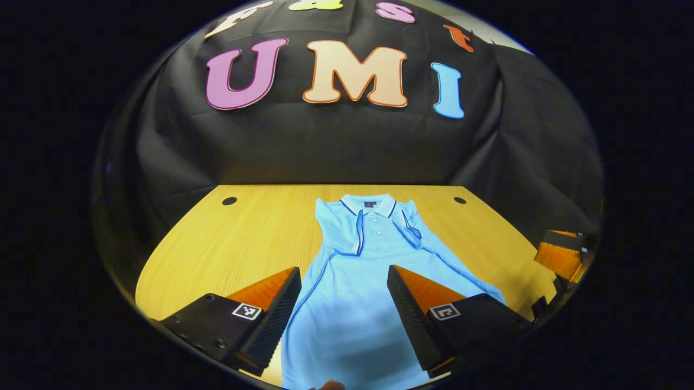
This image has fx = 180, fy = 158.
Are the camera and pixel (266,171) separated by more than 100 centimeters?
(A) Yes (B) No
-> B
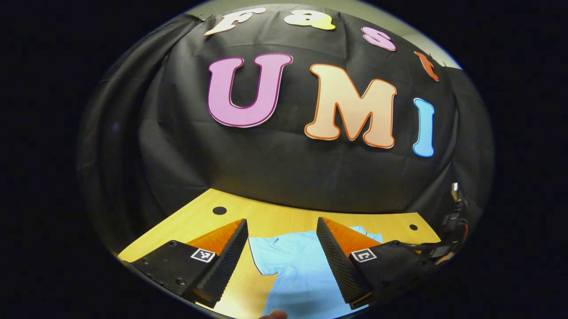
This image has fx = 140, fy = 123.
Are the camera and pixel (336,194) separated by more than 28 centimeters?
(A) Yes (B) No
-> A
